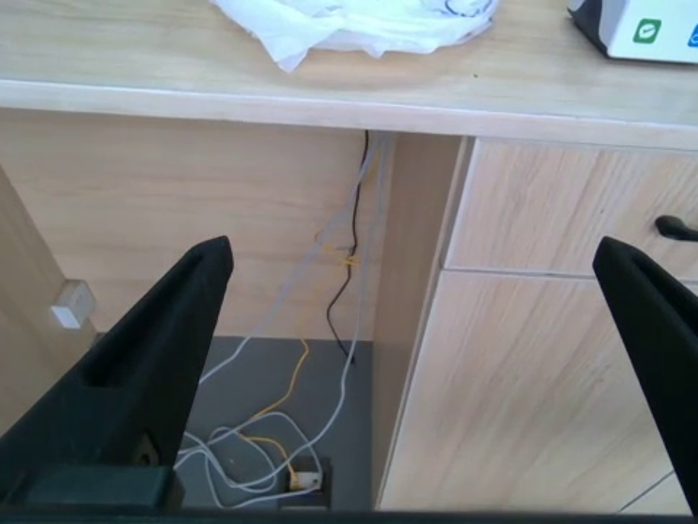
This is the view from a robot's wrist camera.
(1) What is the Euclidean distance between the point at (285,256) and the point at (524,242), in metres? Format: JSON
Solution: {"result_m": 0.713}
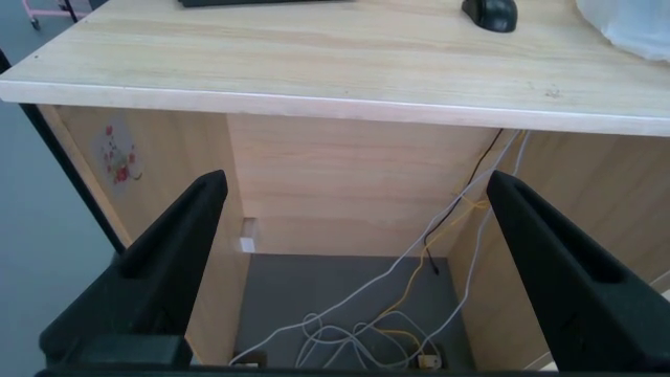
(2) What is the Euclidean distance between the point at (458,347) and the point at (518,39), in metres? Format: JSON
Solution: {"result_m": 0.975}
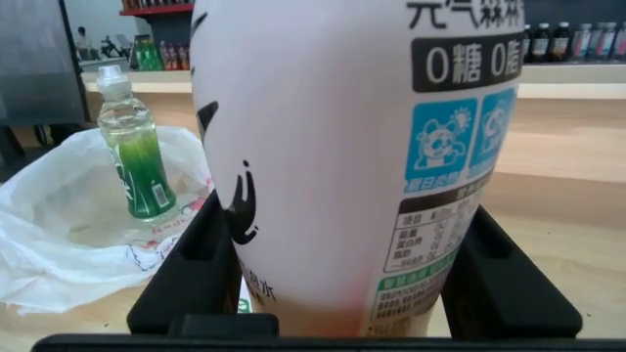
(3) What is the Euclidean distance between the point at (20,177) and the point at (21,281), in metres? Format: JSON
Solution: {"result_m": 0.137}
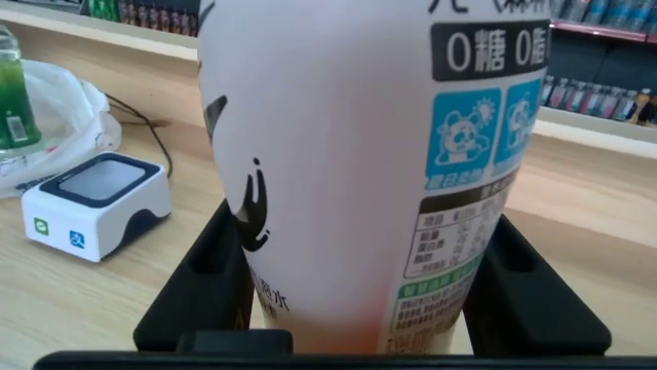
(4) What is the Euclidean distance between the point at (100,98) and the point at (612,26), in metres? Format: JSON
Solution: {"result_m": 2.073}
